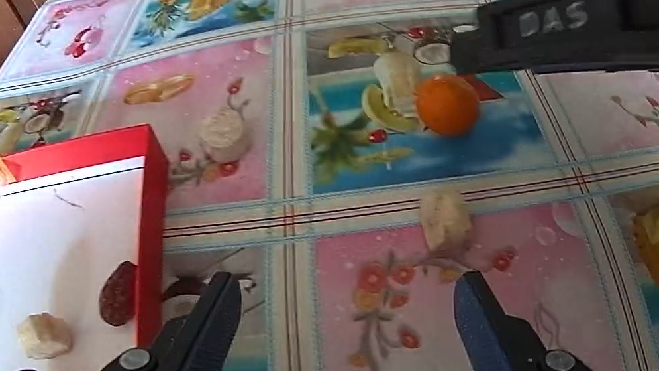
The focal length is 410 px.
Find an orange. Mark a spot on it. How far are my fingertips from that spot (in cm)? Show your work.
Where the fingertips would meet: at (345, 283), depth ≈ 13.1 cm
Orange: at (447, 103), depth ≈ 18.4 cm
Forward = object depth - fingertip depth = 18.4 - 13.1 = 5.3 cm
Right of the fingertips ≈ 4.7 cm
Down from the fingertips ≈ -6.9 cm
Total distance = √(forward² + right² + down²) = √(5.3² + 4.7² + (-6.9)²) = 9.9 cm
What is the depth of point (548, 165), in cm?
18.7
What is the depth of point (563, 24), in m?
0.08
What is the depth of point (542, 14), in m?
0.08
